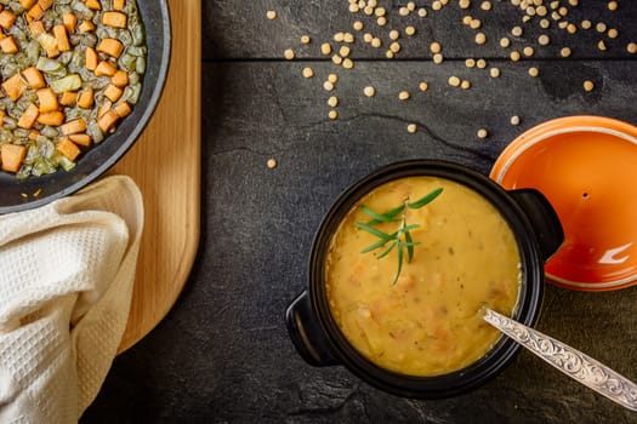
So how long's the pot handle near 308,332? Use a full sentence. The true length of the pot handle near 308,332, not its pixel size, is 4.2 centimetres.
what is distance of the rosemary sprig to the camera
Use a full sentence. Judging by eye, the rosemary sprig is 59.0 centimetres from the camera.
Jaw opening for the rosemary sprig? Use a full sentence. To fit around the rosemary sprig, the fingers should spread 5.1 centimetres.
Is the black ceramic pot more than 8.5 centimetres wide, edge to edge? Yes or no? Yes.
